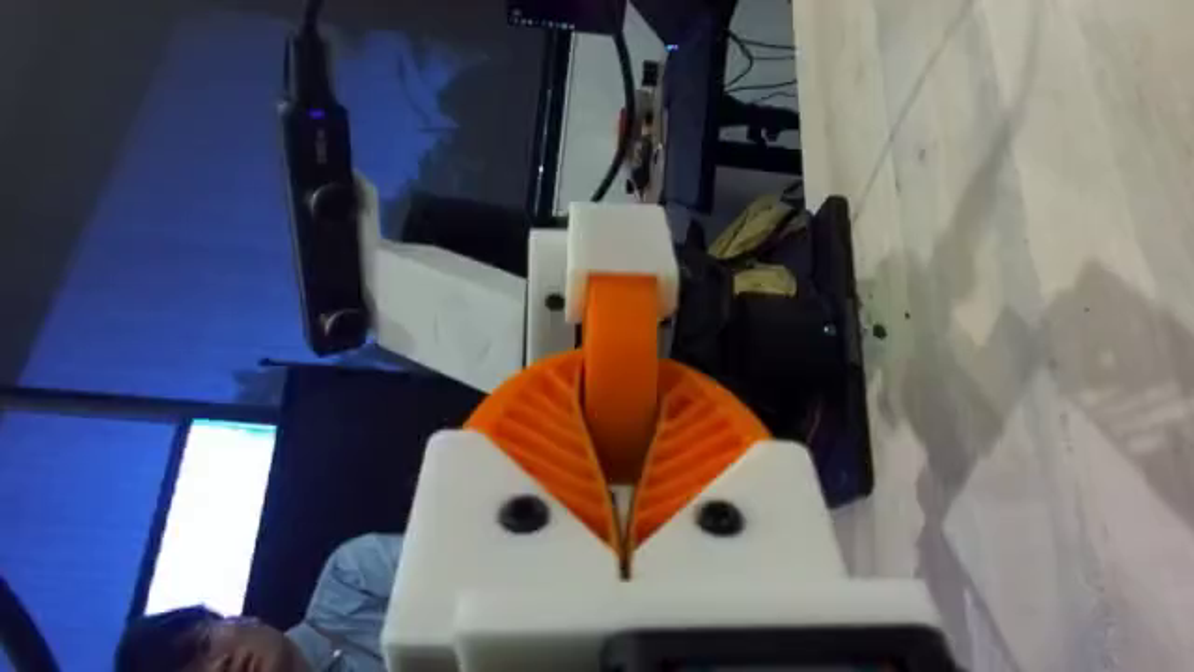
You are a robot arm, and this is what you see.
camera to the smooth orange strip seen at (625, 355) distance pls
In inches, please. 6.9 inches
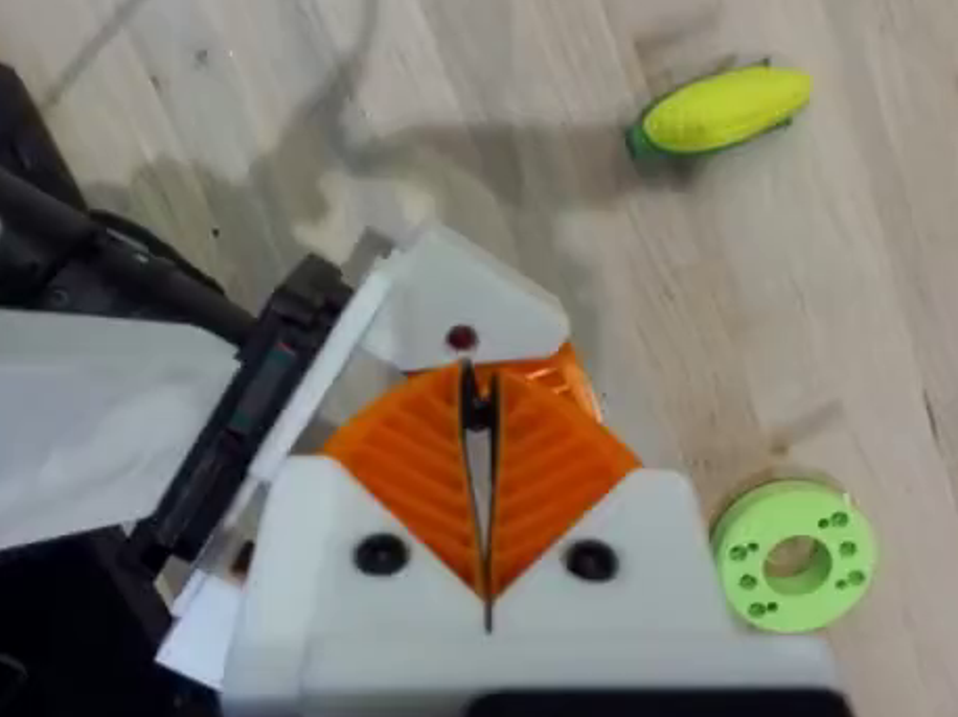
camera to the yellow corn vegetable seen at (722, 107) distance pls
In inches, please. 14.1 inches
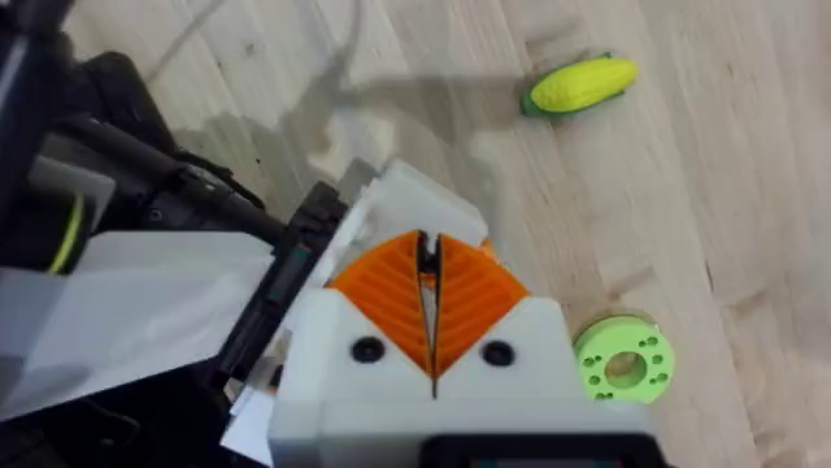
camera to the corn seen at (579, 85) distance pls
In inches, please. 13.8 inches
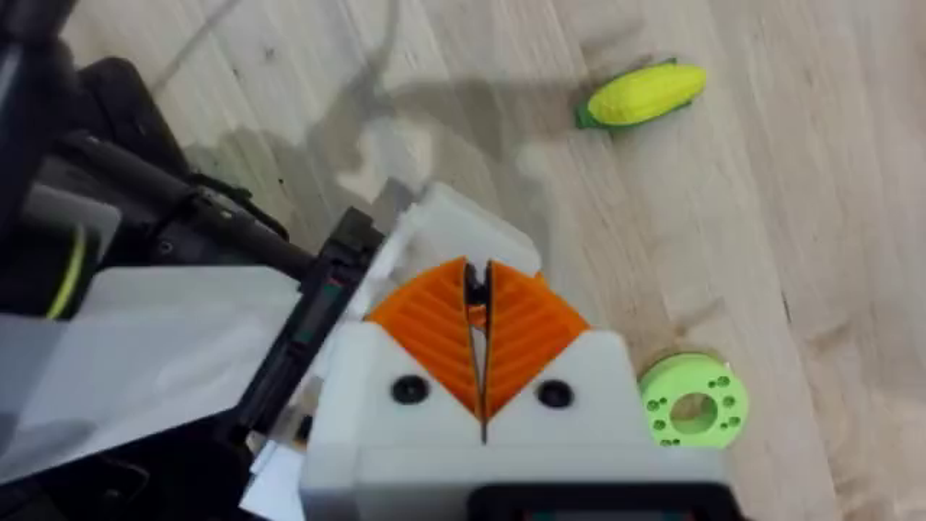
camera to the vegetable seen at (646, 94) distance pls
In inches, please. 13.8 inches
